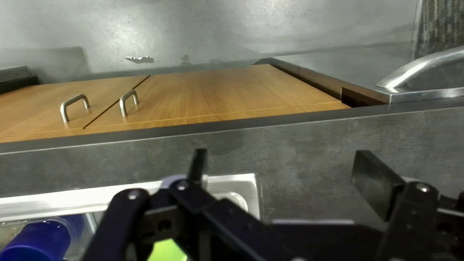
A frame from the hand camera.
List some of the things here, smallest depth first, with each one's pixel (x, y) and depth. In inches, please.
- stainless steel sink: [242, 190], 13.4 in
- blue plastic cup: [50, 240], 16.1 in
- wooden cabinet: [261, 90], 24.3 in
- wooden cabinet: [29, 111], 24.8 in

